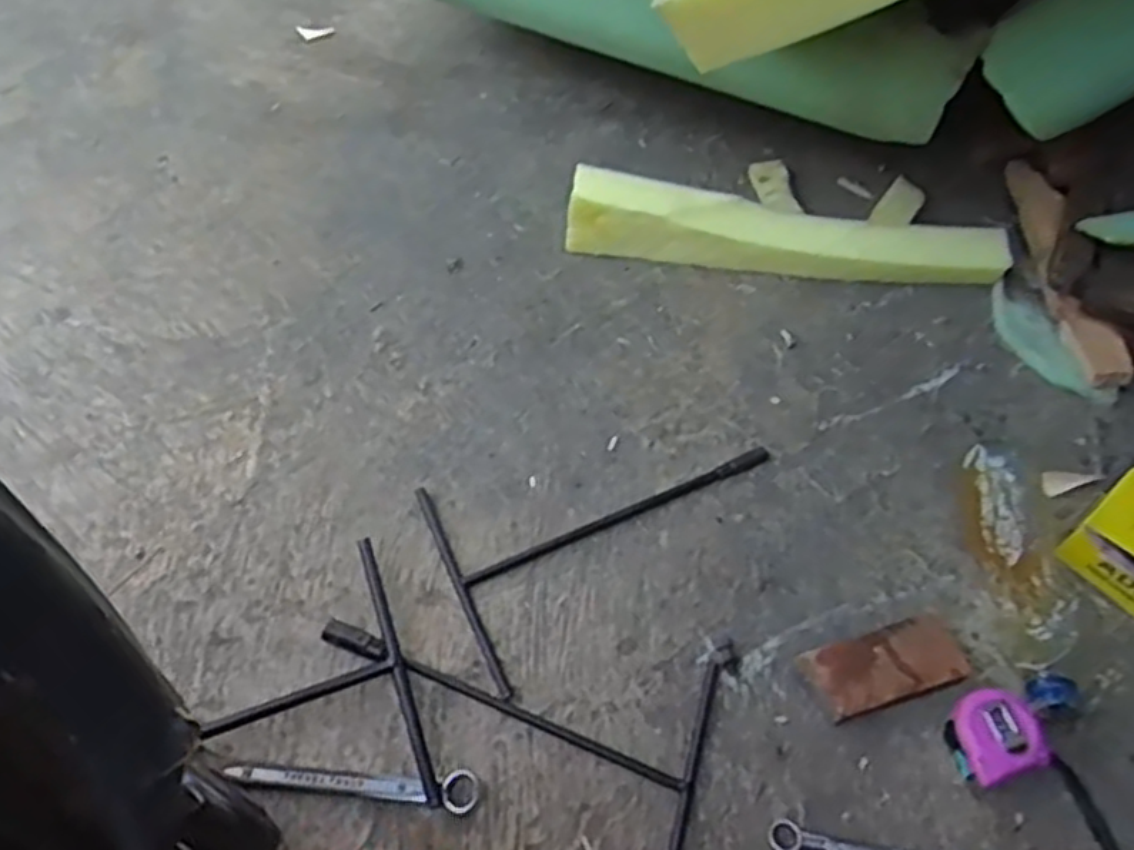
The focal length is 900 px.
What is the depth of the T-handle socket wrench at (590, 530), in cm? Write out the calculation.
Edges: (416, 500), (768, 457)
True span across the line of sight ≈ 28.7 cm
Apparent span = √((768 - 416)² + (500 - 457)²) = 355 px
Distance = focal length · true span / apparent span = 900 · 28.7 / 355 = 72.8 cm
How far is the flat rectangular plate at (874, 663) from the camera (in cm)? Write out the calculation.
Edges: (814, 690), (958, 640)
True span across the line of sight ≈ 11.2 cm
Apparent span = √((958 - 814)² + (690 - 640)²) = 152 px
Distance = focal length · true span / apparent span = 900 · 11.2 / 152 = 66.3 cm
